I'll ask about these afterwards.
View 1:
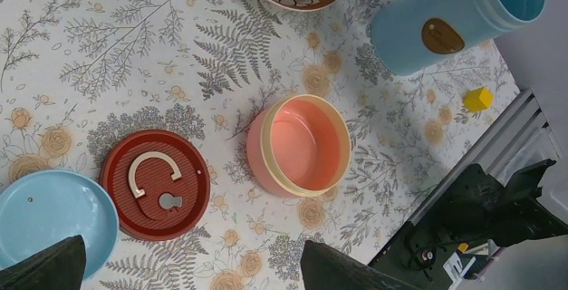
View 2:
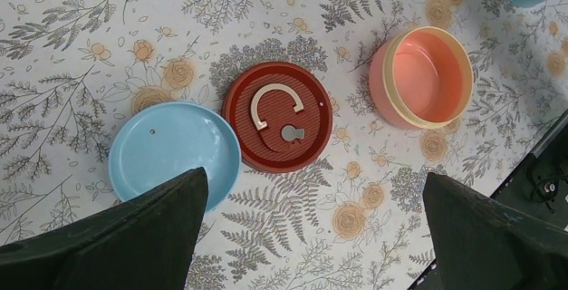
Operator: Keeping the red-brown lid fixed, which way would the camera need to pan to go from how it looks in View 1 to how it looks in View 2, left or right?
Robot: left
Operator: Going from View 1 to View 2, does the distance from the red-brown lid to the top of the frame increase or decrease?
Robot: decrease
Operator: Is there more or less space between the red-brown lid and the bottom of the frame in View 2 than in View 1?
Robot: more
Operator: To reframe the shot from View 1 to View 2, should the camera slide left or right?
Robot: left
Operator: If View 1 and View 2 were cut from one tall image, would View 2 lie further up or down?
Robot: down
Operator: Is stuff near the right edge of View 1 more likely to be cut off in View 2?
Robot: yes
